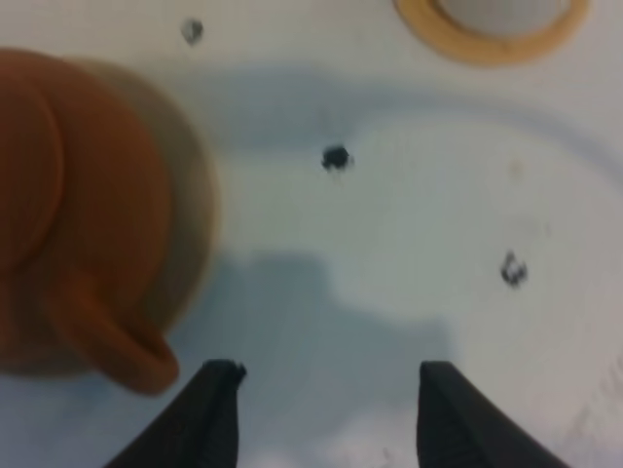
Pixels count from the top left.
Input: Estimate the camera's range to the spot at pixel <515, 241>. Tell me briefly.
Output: Approximately 0.203 m.
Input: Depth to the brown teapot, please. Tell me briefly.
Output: Depth: 0.146 m.
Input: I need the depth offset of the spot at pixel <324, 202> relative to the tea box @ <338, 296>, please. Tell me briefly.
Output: I don't see a tea box.
